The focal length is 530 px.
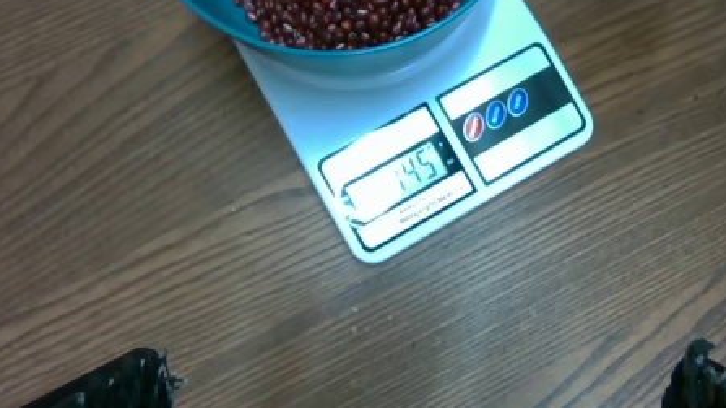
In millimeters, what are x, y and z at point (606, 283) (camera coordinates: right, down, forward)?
(137, 45, 283)

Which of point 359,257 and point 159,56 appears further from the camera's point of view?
point 159,56

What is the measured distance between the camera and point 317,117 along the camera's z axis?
0.290 meters

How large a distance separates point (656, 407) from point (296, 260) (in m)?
0.214

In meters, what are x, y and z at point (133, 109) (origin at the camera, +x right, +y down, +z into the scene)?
(-0.132, -0.055, 0.322)

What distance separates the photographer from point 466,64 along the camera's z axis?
286 mm

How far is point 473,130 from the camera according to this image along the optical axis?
284mm

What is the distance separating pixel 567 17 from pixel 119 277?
0.988 ft

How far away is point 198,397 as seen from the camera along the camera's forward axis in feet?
0.965

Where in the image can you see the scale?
(538, 127)

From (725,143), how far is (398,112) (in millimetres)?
196

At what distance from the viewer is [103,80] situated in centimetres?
32.7

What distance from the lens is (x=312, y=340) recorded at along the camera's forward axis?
293 mm

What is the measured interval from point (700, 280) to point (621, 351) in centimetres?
6.2

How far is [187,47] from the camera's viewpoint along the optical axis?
0.326 meters

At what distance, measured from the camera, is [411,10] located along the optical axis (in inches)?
10.12

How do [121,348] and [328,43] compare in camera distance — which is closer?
[328,43]

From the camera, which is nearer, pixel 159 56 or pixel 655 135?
pixel 655 135
